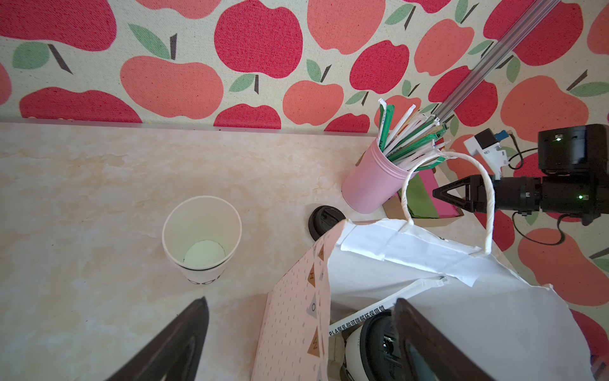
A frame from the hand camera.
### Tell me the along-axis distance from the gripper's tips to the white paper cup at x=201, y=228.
0.198 m

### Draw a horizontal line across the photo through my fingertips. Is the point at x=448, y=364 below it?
yes

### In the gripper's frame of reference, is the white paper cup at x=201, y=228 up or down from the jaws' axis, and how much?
down: 0.109 m

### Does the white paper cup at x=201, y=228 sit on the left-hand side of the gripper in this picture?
yes

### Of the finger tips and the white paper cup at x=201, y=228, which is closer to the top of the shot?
the white paper cup at x=201, y=228

